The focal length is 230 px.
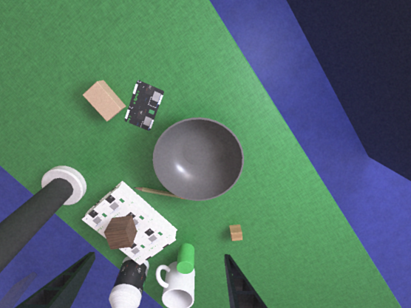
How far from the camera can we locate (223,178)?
46.6 cm

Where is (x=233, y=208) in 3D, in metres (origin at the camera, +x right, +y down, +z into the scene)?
(0.063, 0.126, 0.533)

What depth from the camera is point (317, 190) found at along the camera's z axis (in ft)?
1.700

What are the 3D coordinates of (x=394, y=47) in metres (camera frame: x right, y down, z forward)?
(0.471, -0.266, 0.600)

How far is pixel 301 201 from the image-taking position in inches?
20.78

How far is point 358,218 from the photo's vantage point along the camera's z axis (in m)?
1.345

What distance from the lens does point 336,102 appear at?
1091 mm

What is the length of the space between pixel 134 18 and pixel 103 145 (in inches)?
9.74

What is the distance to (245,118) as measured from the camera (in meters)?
0.453

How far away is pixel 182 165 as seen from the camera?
0.481m

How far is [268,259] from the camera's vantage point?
0.593 m

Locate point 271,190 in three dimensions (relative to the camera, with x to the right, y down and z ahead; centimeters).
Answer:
(14.5, 8.1, 51.6)

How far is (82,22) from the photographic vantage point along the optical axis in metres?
0.382

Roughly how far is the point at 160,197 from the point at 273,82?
0.791 meters

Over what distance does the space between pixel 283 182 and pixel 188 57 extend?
0.323 meters

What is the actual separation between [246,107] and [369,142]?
920 mm
